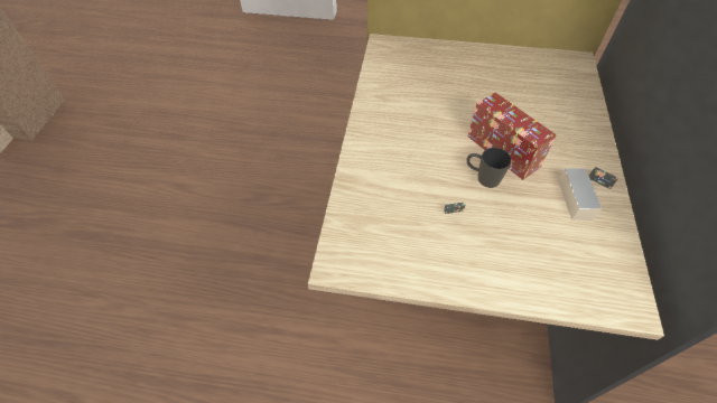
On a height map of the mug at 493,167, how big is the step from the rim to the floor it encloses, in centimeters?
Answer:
8
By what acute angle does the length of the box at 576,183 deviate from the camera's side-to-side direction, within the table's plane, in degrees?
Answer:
90
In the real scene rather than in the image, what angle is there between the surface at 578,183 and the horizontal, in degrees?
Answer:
0
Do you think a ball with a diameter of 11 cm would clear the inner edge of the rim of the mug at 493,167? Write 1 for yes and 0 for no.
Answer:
0
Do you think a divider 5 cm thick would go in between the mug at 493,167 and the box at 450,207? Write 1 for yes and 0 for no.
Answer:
1
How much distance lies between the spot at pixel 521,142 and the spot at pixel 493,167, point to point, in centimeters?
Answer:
11
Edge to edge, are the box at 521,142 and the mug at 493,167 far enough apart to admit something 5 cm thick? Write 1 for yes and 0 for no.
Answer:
0
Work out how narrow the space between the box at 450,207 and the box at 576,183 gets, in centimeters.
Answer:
28
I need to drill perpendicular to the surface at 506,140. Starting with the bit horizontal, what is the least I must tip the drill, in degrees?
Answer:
0
